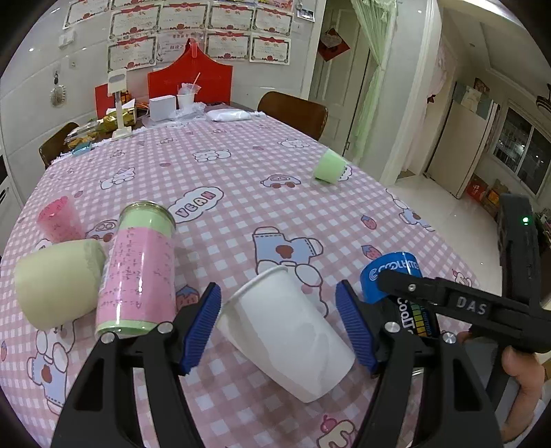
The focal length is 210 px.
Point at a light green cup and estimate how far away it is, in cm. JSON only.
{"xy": [329, 167], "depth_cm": 34.8}
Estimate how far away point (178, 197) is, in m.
0.30
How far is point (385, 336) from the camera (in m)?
0.07
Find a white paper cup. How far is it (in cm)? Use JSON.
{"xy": [286, 331], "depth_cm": 12.0}
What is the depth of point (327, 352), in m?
0.11
